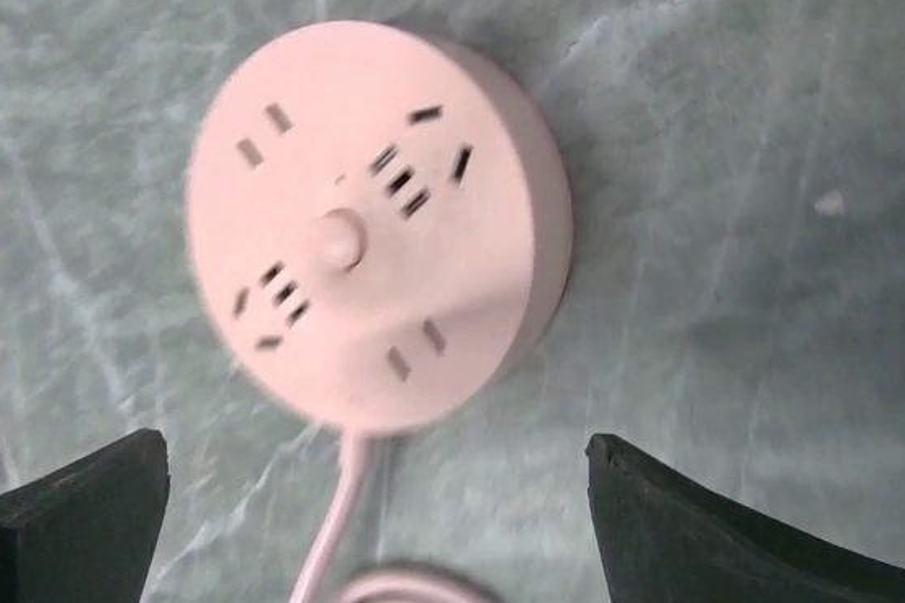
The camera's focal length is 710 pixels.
Measured from the fingertips, the pink round socket at x=382, y=204 is 57 millimetres away.
